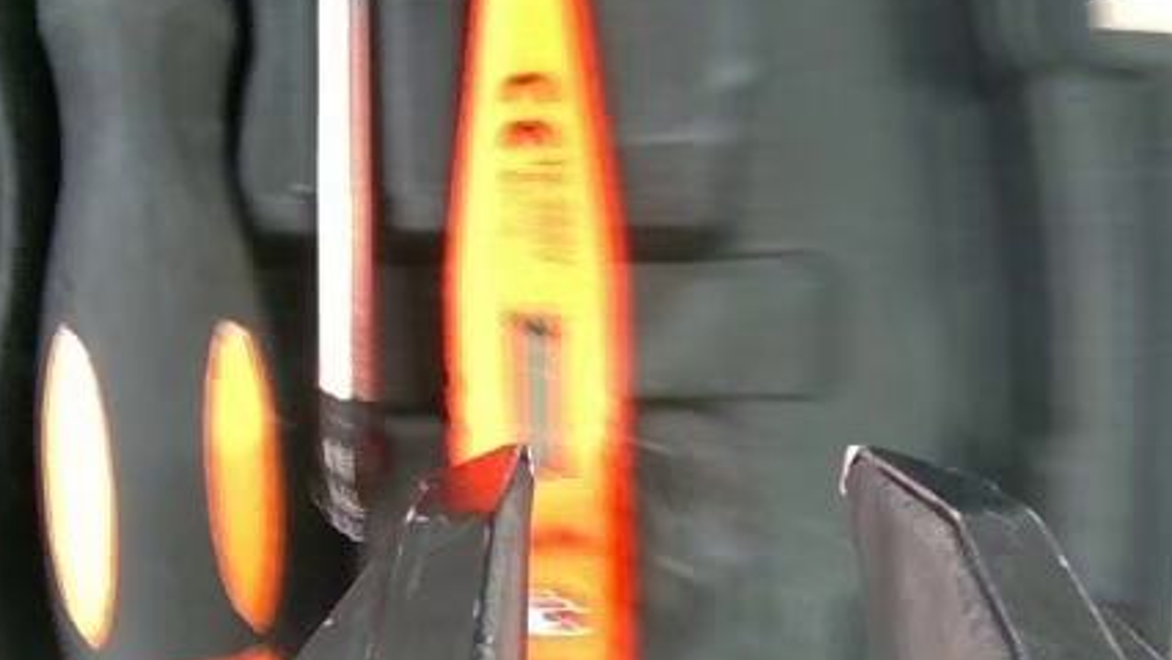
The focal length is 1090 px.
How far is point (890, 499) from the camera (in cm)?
9.1
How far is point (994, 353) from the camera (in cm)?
13.8
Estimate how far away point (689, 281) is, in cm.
13.3
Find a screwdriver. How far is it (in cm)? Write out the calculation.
Position in the image: (155, 402)
Edges: (48, 272), (251, 259)
Size in pixels = sqrt((251 - 48)^2 + (272 - 259)^2) = 203 px
Real size: about 2.0 cm
Distance from the camera = focal length * real size / size in pixels = 1090 * 2.0 / 203 = 10.7 cm
